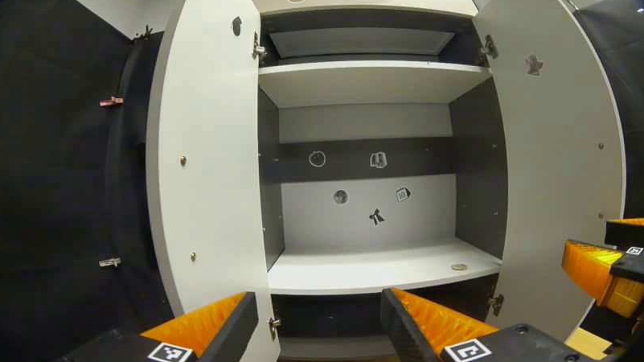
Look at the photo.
The range from the camera to the spot at pixel (316,101) is 654 millimeters.
The estimated depth of the spot at pixel (495,80) from the camera is 380 millimeters.
The scene depth at the spot at pixel (292,140) is 692 millimeters.
